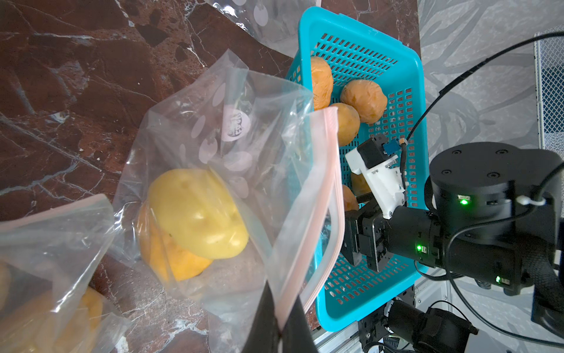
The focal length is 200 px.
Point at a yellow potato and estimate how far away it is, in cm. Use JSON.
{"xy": [361, 94], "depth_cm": 33.8}
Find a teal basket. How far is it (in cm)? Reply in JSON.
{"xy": [363, 54], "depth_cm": 30.0}
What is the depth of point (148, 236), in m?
0.203
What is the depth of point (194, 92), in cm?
24.9
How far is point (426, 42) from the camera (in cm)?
59.6
